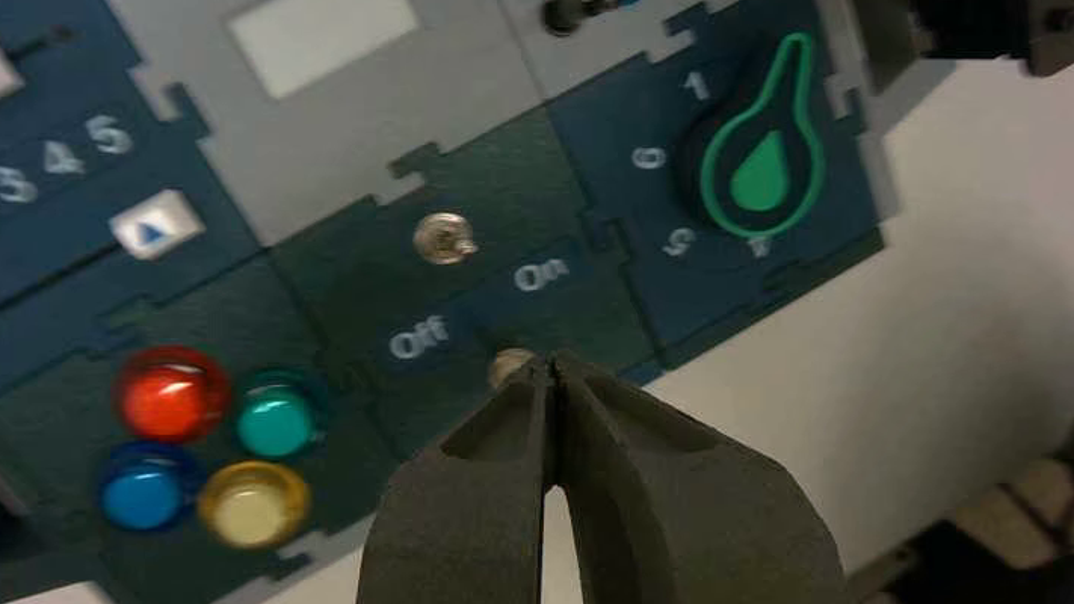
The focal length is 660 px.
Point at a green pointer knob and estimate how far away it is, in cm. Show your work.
Position in the image: (751, 151)
Endpoints: (729, 102), (821, 187)
Span in the image = sqrt((821 - 729)^2 + (187 - 102)^2) = 125 px
Actual span ≈ 4.1 cm
Depth = focal length * actual span / span in the image = 660 * 4.1 / 125 = 21.6 cm
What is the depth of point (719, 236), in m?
0.231
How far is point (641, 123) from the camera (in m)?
0.216
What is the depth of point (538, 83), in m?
0.206
